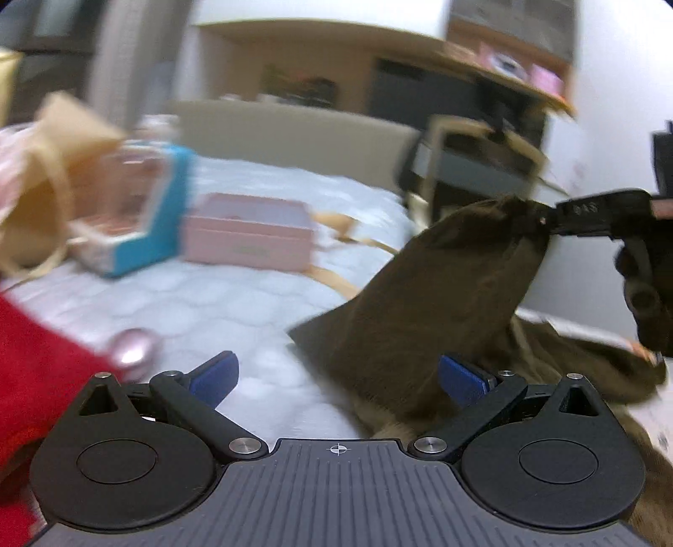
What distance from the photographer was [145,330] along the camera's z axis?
245 millimetres

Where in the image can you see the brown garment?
(425,303)

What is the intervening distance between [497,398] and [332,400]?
0.196m

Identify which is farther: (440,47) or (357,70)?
(357,70)

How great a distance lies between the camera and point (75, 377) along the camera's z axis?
0.500 ft

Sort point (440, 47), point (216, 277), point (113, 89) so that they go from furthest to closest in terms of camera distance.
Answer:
point (113, 89) → point (440, 47) → point (216, 277)

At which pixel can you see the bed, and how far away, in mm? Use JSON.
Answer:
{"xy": [261, 303], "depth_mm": 368}

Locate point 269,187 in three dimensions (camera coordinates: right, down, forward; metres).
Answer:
(-0.218, -0.298, 0.979)

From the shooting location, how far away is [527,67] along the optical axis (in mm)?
1394

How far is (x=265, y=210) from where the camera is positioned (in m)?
0.576

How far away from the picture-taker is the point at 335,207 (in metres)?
0.884

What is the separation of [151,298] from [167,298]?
20 millimetres

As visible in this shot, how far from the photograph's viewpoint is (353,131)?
136.1 cm

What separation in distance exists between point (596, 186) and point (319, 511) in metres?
1.707

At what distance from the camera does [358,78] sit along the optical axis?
164.9 cm

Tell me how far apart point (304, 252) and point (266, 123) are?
4.101 feet

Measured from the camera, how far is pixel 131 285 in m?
0.335

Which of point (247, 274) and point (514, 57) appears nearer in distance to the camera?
point (247, 274)

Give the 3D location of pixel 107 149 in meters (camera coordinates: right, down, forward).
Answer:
(-0.344, -0.194, 0.349)
